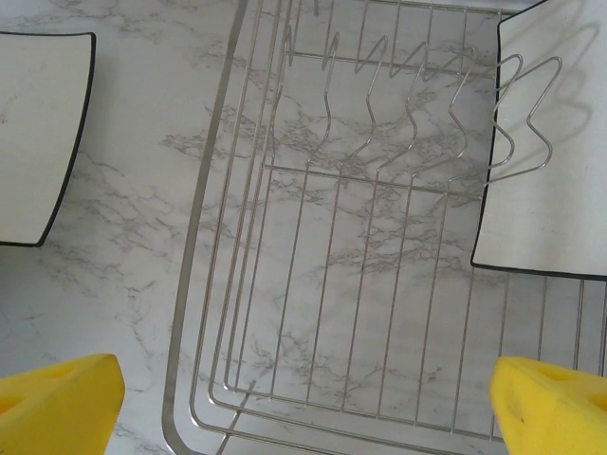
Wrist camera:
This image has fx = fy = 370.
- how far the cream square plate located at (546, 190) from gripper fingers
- roughly 25.2 cm
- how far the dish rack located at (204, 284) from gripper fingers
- roughly 27.3 cm
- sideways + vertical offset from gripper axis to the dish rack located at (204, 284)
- left 9.6 cm, down 12.0 cm
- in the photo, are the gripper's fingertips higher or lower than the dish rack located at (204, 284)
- lower
